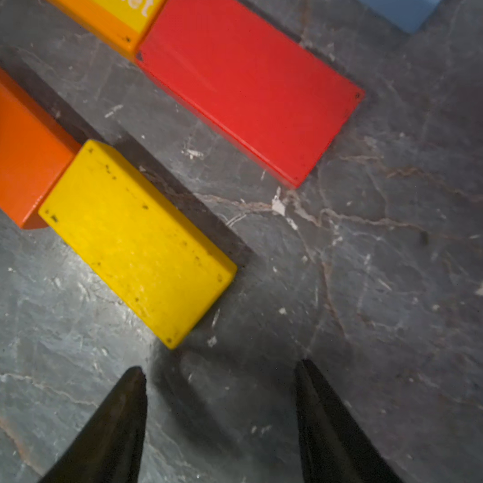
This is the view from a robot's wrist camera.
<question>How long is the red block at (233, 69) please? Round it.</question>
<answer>approximately 0.06 metres</answer>
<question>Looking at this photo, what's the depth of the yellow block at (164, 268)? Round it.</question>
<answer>approximately 0.09 metres</answer>
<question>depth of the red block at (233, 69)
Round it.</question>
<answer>approximately 0.08 metres</answer>
